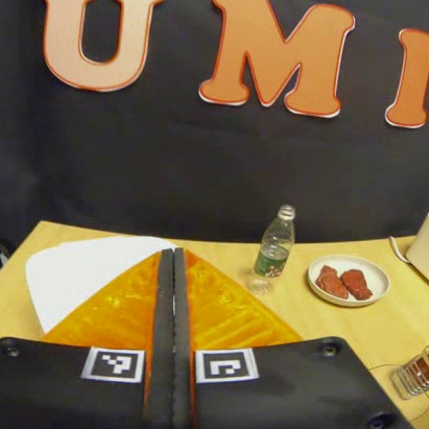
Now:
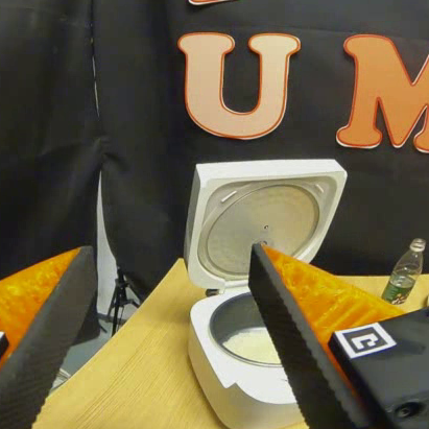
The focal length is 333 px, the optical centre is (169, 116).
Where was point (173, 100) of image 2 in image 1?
[35, 51]
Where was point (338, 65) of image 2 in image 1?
[206, 17]
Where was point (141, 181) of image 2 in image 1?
out of view
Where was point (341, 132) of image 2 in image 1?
[205, 86]
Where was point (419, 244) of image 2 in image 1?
[288, 212]
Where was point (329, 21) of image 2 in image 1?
out of view
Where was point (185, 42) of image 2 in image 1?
out of view
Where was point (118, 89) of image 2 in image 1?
out of view
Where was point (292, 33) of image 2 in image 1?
out of view
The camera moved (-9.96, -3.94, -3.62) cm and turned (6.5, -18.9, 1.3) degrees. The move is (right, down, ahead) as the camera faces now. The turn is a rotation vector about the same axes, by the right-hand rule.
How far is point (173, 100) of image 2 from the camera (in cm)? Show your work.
Match in image 1: (35, 51)
Lens distortion: too large to triangulate
Depth by eye ≈ 101.7 cm
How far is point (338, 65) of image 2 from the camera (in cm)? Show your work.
Match in image 1: (206, 17)
Lens distortion: too large to triangulate
Depth by eye ≈ 76.0 cm
